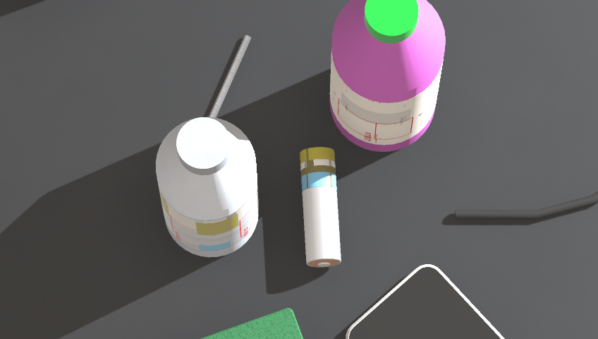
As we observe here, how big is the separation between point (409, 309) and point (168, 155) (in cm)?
18.8

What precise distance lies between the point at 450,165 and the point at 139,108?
0.637 ft

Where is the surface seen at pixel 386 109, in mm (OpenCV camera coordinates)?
(51, -35, 1541)

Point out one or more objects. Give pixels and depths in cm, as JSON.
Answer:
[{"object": "battery", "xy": [320, 207], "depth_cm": 159.2}]

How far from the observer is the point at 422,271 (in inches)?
62.78

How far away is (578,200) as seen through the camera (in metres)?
1.610

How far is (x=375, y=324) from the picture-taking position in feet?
5.202

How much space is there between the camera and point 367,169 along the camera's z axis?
1.621 metres

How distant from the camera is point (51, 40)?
164.4 centimetres

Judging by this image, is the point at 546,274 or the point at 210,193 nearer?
the point at 210,193

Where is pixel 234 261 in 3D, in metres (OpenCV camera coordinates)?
(-0.039, 0.056, 1.605)

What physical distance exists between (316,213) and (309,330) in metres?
0.070

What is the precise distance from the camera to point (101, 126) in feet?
5.343

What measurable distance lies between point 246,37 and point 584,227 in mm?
239

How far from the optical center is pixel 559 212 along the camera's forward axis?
1.610 metres

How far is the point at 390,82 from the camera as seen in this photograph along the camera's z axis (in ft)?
4.942

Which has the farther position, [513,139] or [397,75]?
[513,139]
